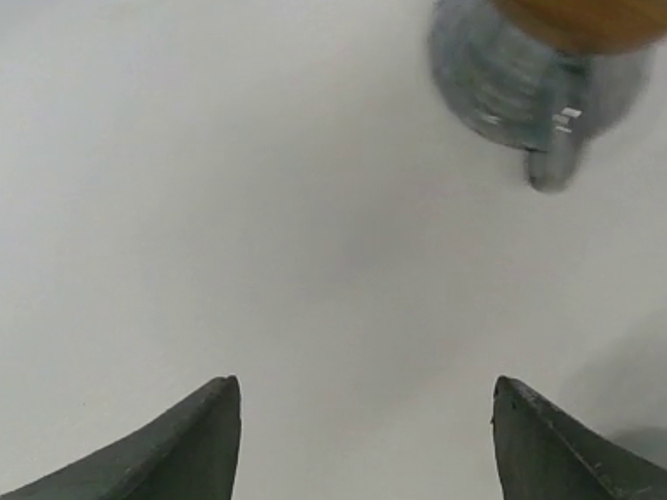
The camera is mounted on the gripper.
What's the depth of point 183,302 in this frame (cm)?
34.1
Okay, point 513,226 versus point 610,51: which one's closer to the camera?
point 610,51
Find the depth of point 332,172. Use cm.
35.2
